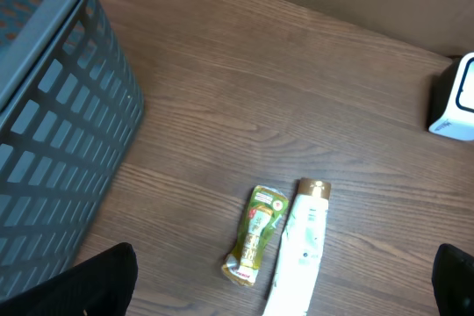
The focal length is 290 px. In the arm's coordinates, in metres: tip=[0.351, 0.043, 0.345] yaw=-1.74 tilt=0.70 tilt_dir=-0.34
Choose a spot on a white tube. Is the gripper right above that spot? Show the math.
White tube: pixel (301, 248)
Spot straight below the gripper: (248, 235)
Offset right in the picture ≈ 0.076 m
Offset up in the picture ≈ -0.019 m
Picture right, in the arm's axes = (cos(yaw), sin(yaw)) = (cos(-1.74), sin(-1.74)) = (-0.168, -0.986)
Picture up, in the arm's axes = (-sin(yaw), cos(yaw)) = (0.986, -0.168)
Move = offset right * picture right + offset up * picture up = 0.076 * (-0.168, -0.986) + (-0.019) * (0.986, -0.168) = (-0.032, -0.072) m
New position = tip + move = (0.351, 0.043) + (-0.032, -0.072) = (0.319, -0.029) m
Length of the move = sqrt((-0.032)^2 + (-0.072)^2) = 0.079 m
Lined up (within 0.02 m)? 0.079 >= 0.02, so no
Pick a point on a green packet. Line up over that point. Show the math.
Green packet: pixel (268, 204)
Spot straight below the gripper: (248, 235)
Offset right in the picture ≈ 0.025 m
Offset up in the picture ≈ 0.041 m
Picture right, in the arm's axes = (cos(yaw), sin(yaw)) = (cos(-1.74), sin(-1.74)) = (-0.168, -0.986)
Picture up, in the arm's axes = (-sin(yaw), cos(yaw)) = (0.986, -0.168)
Move = offset right * picture right + offset up * picture up = 0.025 * (-0.168, -0.986) + 0.041 * (0.986, -0.168) = (0.036, -0.032) m
New position = tip + move = (0.351, 0.043) + (0.036, -0.032) = (0.387, 0.011) m
Length of the move = sqrt(0.036^2 + (-0.032)^2) = 0.048 m
Lined up before the move (within 0.02 m)? 0.048 >= 0.02, so no
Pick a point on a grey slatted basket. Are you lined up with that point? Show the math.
Grey slatted basket: pixel (71, 104)
Spot straight below the gripper: (248, 235)
Offset right in the picture ≈ -0.167 m
Offset up in the picture ≈ 0.118 m
Picture right, in the arm's axes = (cos(yaw), sin(yaw)) = (cos(-1.74), sin(-1.74)) = (-0.168, -0.986)
Picture up, in the arm's axes = (-sin(yaw), cos(yaw)) = (0.986, -0.168)
Move = offset right * picture right + offset up * picture up = -0.167 * (-0.168, -0.986) + 0.118 * (0.986, -0.168) = (0.144, 0.145) m
New position = tip + move = (0.351, 0.043) + (0.144, 0.145) = (0.495, 0.188) m
Length of the move = sqrt(0.144^2 + 0.145^2) = 0.204 m
Lined up (within 0.02 m)? 0.204 >= 0.02, so no
